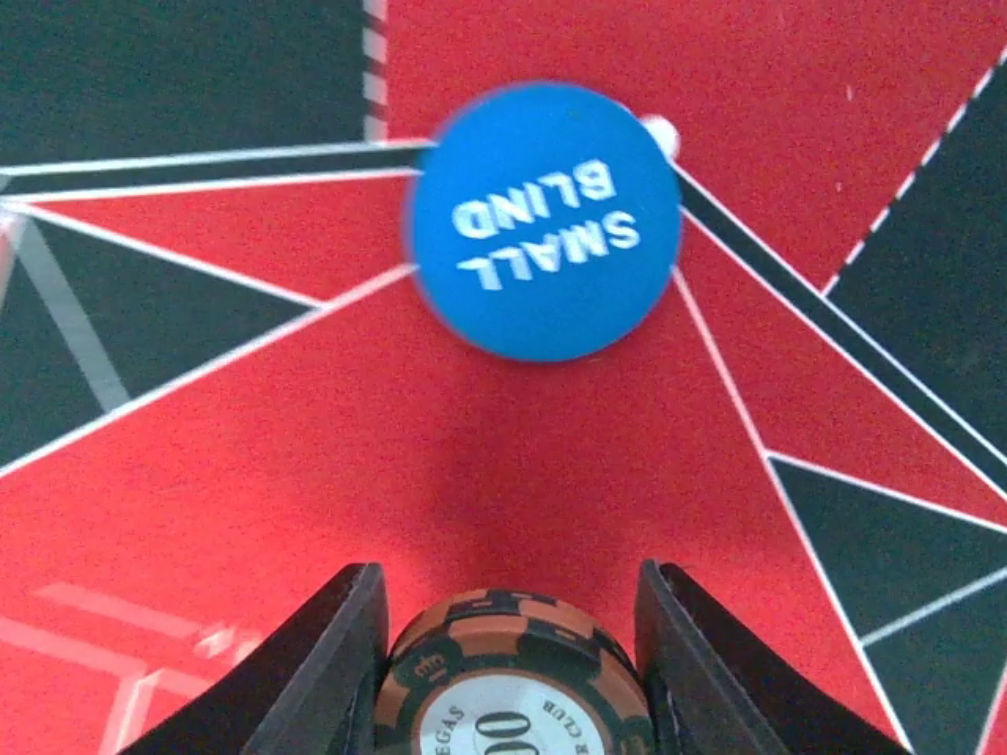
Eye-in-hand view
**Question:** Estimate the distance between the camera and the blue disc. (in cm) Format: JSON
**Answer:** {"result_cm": 10.8}

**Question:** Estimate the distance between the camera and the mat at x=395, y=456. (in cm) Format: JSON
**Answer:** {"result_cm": 11.4}

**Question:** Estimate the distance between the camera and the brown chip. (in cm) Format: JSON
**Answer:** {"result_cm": 8.0}

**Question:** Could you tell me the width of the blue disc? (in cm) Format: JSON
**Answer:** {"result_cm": 4.8}

